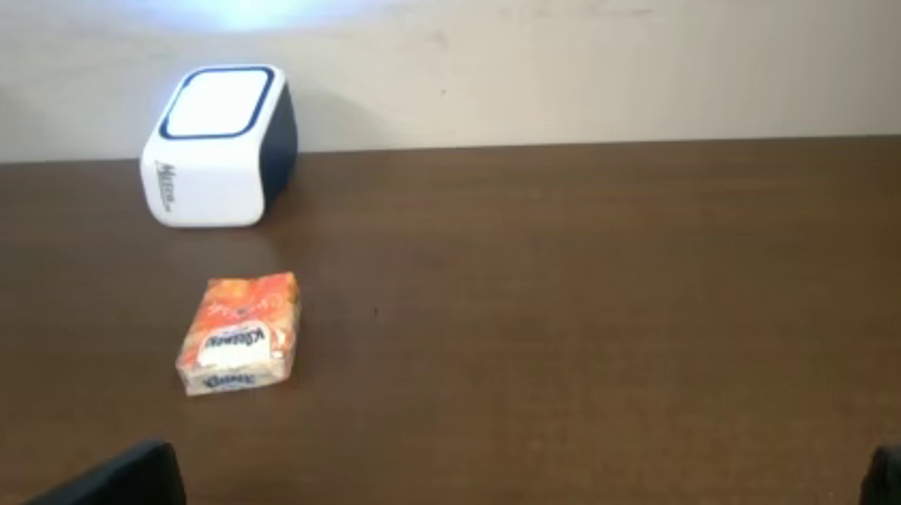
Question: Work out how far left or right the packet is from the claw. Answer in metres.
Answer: left: 0.147

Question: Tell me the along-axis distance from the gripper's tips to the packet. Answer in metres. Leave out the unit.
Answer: 0.233

